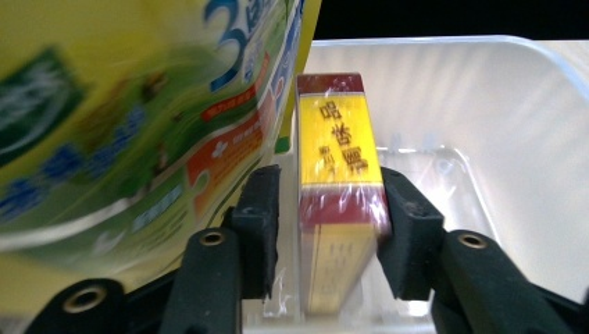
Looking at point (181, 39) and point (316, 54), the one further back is point (316, 54).
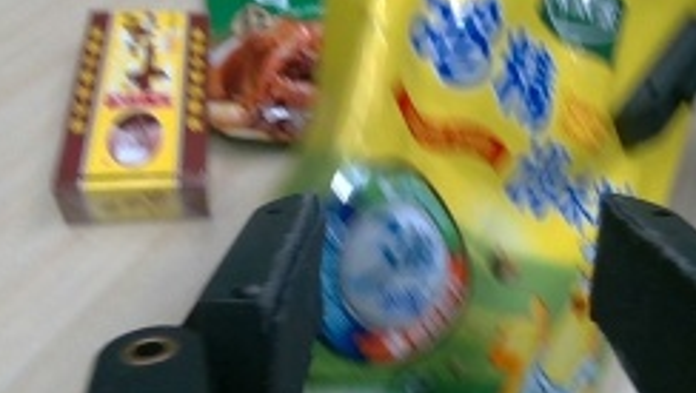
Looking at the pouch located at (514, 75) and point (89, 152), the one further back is point (89, 152).
